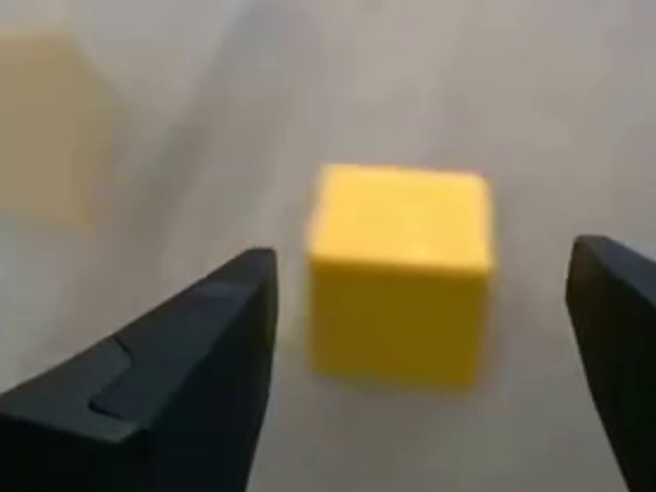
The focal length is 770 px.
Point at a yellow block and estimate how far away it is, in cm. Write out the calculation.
Pixel: (398, 274)
Opposite edges: (390, 384), (408, 166)
Size in the image = sqrt((408 - 390)^2 + (384 - 166)^2) = 219 px
Real size: about 3.7 cm
Depth = focal length * real size / size in the image = 770 * 3.7 / 219 = 13.0 cm
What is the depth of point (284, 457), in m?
0.140
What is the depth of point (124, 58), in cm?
16.0
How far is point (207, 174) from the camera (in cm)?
15.3
